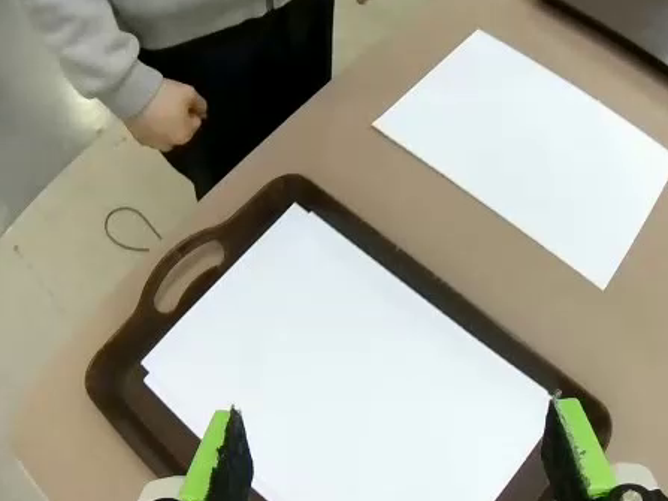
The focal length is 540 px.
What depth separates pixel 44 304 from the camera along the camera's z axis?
1479 millimetres

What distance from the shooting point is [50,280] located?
1.51m

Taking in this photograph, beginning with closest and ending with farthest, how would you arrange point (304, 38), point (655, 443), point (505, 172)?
point (655, 443) < point (505, 172) < point (304, 38)

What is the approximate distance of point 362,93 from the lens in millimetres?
589

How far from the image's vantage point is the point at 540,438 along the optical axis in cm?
42.0

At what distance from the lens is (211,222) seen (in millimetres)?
525

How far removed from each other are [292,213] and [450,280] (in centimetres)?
16.5

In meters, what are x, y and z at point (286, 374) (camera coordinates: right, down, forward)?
(-0.042, 0.107, 0.459)

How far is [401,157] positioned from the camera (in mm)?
550

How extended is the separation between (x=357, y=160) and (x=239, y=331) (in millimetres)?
211

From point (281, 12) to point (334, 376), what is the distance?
0.48 metres

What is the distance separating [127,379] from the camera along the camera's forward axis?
46.4cm

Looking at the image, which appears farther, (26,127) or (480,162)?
(26,127)

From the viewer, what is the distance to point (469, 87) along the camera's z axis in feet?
1.93

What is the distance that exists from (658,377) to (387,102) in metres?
0.41

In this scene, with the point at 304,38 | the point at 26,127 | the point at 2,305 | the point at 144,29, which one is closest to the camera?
the point at 144,29

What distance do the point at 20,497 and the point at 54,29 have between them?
52.74 inches

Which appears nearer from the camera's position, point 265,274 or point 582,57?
point 265,274

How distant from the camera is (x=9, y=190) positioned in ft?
5.49

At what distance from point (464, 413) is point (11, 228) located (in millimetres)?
1690

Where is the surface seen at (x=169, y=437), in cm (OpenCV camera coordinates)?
(-14.6, 16.3, 44.1)

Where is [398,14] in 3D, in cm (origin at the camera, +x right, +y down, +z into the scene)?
(23.4, -90.2, 191.5)

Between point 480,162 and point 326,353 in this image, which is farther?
point 480,162
